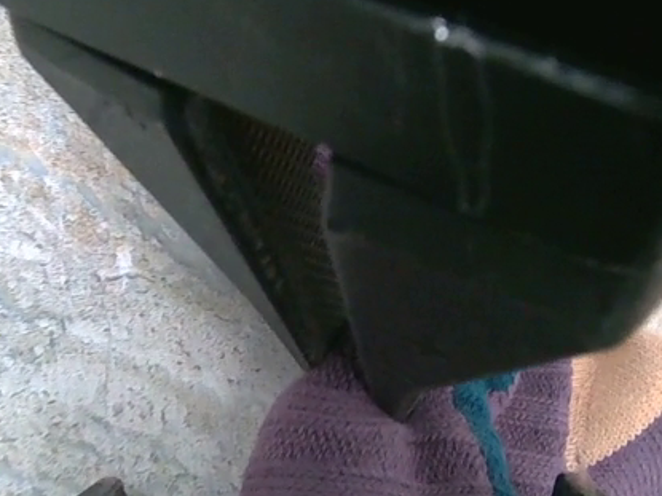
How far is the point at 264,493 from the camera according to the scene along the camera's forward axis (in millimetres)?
94

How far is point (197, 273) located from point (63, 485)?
0.046 metres

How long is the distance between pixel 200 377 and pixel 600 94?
0.096 metres

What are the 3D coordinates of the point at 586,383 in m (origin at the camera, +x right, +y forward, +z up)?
(0.062, 0.151, -0.033)

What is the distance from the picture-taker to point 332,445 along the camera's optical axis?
0.098 meters

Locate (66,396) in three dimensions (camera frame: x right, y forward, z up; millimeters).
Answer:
(-45, 104, -25)

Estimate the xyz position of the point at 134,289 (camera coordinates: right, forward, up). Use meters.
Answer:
(-0.037, 0.118, -0.008)

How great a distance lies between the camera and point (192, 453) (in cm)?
10.9

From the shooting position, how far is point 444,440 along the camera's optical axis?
10.8 cm

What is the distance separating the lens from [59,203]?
0.392 ft

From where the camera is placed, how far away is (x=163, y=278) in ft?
0.400

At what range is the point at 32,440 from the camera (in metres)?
0.098

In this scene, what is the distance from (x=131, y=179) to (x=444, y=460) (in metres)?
0.082

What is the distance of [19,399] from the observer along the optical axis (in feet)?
0.328

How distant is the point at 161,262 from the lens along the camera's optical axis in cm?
12.3

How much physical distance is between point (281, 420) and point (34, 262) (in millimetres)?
53
